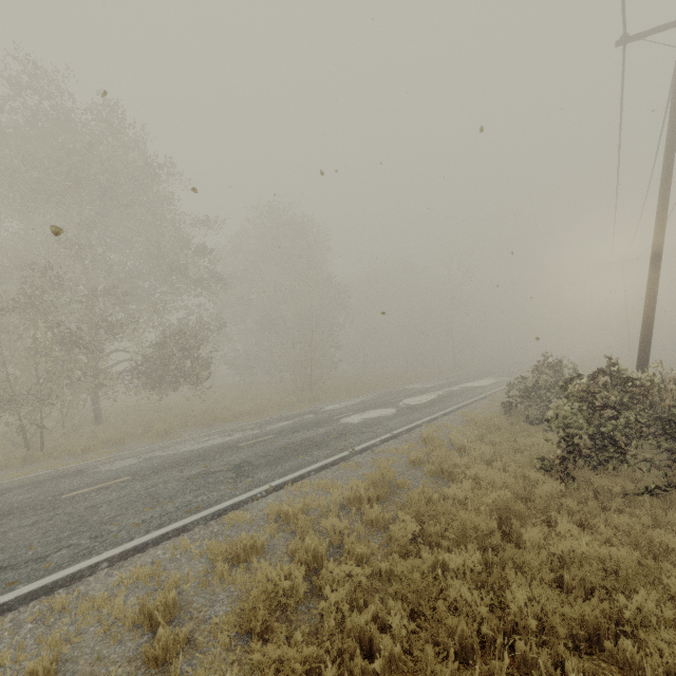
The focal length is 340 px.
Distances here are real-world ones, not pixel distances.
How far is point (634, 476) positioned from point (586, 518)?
2781 mm

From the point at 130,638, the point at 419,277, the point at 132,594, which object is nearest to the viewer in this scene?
the point at 130,638

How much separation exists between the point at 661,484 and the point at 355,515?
6755 mm

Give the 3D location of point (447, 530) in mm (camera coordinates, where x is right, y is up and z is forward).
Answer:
(2057, -3627, 6359)

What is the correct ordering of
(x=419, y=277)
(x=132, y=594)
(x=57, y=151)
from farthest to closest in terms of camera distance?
(x=419, y=277)
(x=57, y=151)
(x=132, y=594)

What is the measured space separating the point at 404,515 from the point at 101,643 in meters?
4.82

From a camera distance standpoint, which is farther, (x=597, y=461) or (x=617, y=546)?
(x=597, y=461)

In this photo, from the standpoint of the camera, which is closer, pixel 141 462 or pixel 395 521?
pixel 395 521

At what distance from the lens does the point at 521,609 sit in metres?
4.05

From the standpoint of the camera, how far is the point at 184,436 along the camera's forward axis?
49.9 feet

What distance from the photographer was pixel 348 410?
1767cm

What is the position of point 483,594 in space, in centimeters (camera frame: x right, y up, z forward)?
(184, -325, 429)

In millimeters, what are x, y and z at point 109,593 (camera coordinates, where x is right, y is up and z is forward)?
(-3512, -3918, 5191)

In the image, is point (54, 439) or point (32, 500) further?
point (54, 439)

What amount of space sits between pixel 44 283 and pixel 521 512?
1871 centimetres

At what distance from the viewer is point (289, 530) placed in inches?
263

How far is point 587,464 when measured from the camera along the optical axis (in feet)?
26.7

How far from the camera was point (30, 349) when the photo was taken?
42.2ft

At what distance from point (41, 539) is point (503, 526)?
8671mm

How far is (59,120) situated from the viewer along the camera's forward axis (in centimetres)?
1478

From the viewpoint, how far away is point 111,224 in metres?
18.2

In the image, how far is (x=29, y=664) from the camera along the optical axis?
380cm
